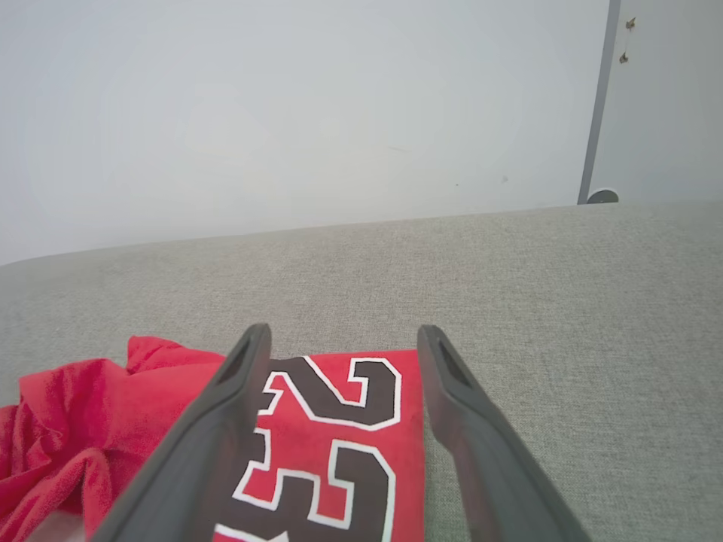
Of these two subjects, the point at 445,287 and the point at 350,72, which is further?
the point at 350,72

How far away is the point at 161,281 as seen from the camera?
0.359 metres

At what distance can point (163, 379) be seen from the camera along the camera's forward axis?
185 millimetres

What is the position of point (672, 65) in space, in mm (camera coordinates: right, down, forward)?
(395, -261, 494)

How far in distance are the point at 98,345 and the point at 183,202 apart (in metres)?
0.428

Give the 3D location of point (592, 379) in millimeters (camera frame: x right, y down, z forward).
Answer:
(119, 56, 192)

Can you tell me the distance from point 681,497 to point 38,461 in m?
0.291

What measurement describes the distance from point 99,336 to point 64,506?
0.179 m

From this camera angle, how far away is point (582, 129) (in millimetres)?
500

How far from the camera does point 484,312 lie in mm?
244

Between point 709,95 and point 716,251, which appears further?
point 709,95

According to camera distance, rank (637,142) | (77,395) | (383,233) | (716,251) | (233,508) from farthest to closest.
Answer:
(637,142) > (383,233) > (716,251) > (77,395) > (233,508)

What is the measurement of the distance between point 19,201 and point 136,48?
462mm

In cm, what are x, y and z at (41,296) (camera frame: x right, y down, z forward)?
(-36.6, 2.8, 39.4)

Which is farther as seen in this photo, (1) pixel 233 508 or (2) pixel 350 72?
(2) pixel 350 72

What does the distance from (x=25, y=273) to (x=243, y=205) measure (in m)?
0.333

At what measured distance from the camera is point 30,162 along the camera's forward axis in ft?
2.160

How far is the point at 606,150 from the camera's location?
1.804 feet

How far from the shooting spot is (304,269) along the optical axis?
32.8 cm

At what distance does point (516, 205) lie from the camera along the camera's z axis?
567 mm

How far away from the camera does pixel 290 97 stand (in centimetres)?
53.4

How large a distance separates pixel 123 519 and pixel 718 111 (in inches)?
28.65

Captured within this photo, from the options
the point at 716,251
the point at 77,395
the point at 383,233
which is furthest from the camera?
the point at 383,233
